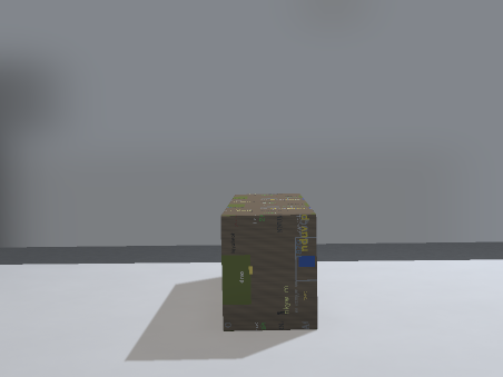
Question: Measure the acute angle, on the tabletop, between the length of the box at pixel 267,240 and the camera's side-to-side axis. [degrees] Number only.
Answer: 89

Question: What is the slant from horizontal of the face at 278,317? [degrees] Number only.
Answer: 90

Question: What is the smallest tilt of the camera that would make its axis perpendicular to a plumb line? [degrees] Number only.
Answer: 4

